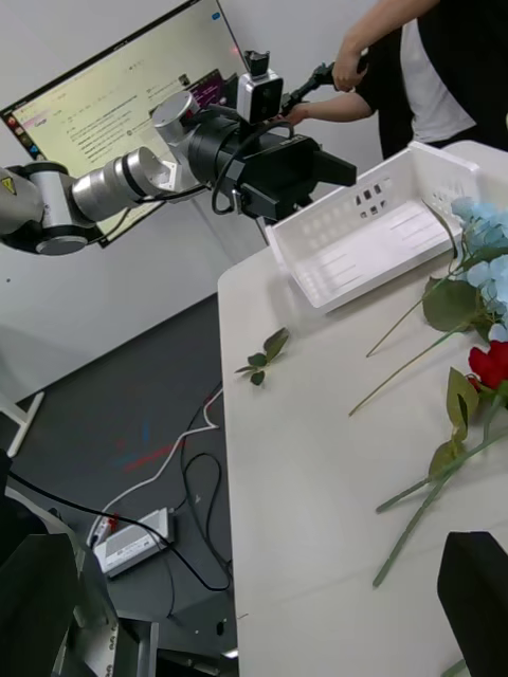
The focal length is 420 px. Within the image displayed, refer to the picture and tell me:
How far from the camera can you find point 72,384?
300.6 cm

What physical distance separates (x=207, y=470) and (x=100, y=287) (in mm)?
1526

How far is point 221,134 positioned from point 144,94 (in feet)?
5.559

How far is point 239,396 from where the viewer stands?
29.88 inches

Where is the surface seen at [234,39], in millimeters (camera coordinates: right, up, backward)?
(-69, 1463, -2001)

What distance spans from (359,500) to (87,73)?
1.988 metres

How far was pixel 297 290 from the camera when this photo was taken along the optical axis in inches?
30.09

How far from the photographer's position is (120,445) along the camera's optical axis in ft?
7.125

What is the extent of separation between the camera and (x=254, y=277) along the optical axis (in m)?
1.071

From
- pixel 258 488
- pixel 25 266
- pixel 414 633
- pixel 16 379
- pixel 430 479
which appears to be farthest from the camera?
pixel 16 379

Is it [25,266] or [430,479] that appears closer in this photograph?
[430,479]

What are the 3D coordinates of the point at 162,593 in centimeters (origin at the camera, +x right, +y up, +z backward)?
(-29.4, -86.8, -140.8)

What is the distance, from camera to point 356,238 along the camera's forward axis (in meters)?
0.929

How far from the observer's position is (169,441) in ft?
6.572

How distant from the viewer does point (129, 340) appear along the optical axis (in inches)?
118.81

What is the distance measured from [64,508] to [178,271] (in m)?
1.516

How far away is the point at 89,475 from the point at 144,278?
125.1 centimetres

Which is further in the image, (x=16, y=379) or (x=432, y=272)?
(x=16, y=379)

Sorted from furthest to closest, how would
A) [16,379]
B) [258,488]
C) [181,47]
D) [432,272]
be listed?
[16,379] → [181,47] → [432,272] → [258,488]

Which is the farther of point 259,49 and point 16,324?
point 16,324

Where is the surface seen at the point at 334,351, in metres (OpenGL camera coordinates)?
(0.147, -0.020, -0.712)

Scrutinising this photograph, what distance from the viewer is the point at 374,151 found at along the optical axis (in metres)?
2.539

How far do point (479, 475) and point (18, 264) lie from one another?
107.09 inches
